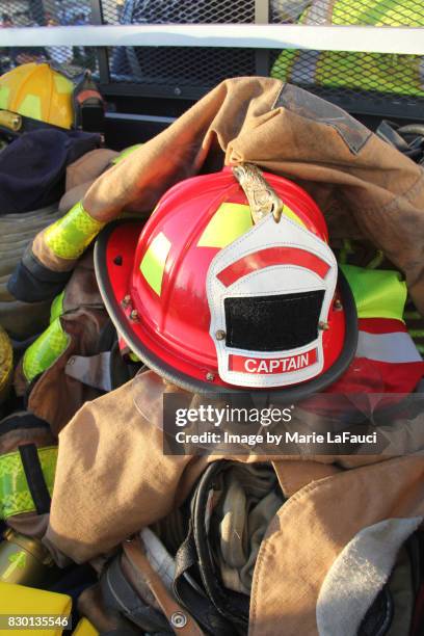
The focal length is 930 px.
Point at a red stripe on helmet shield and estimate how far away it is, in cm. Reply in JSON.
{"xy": [270, 261], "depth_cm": 92.5}
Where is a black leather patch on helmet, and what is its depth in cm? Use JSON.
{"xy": [273, 321], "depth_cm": 93.4}
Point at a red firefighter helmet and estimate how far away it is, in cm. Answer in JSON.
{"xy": [232, 287], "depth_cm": 92.5}
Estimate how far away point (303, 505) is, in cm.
91.3
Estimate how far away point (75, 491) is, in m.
0.989
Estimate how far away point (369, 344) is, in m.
1.058
